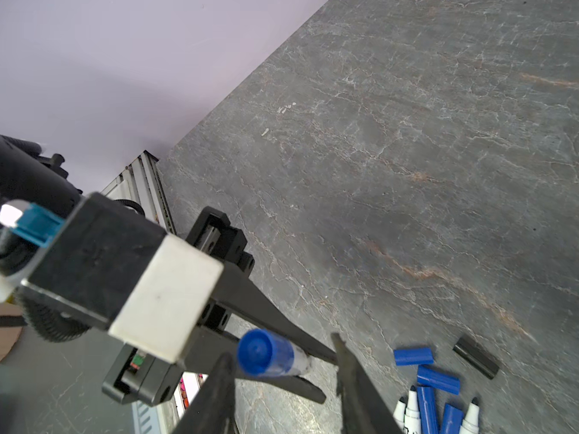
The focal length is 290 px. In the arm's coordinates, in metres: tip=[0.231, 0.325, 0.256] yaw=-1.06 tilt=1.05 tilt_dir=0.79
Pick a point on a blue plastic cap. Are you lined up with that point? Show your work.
Blue plastic cap: at (429, 377)
Where the gripper would land if lowered straight down: (391, 375)
Error right in the picture ≈ 0.034 m
Error up in the picture ≈ -0.002 m
Picture right, in the arm's axes = (cos(yaw), sin(yaw)) = (cos(-1.06), sin(-1.06)) = (0.489, -0.872)
Picture up, in the arm's axes = (-sin(yaw), cos(yaw)) = (0.872, 0.489)
Move = error right × picture right + error up × picture up = 0.034 × (0.489, -0.872) + (-0.002) × (0.872, 0.489) = (0.015, -0.031) m
Target = tip + move = (0.231, 0.325) + (0.015, -0.031) = (0.246, 0.294) m
Distance to move = √(0.015² + (-0.031)²) = 0.034 m
Lined up (within 0.02 m)? 0.034 ≥ 0.02, so no
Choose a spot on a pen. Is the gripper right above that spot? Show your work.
Pen: at (469, 431)
Where the gripper would land if lowered straight down: (391, 375)
Error right in the picture ≈ 0.056 m
Error up in the picture ≈ -0.039 m
Picture right, in the arm's axes = (cos(yaw), sin(yaw)) = (cos(-1.06), sin(-1.06)) = (0.489, -0.872)
Picture up, in the arm's axes = (-sin(yaw), cos(yaw)) = (0.872, 0.489)
Move = error right × picture right + error up × picture up = 0.056 × (0.489, -0.872) + (-0.039) × (0.872, 0.489) = (-0.007, -0.068) m
Target = tip + move = (0.231, 0.325) + (-0.007, -0.068) = (0.224, 0.257) m
Distance to move = √((-0.007)² + (-0.068)²) = 0.068 m
Lined up (within 0.02 m)? 0.068 ≥ 0.02, so no
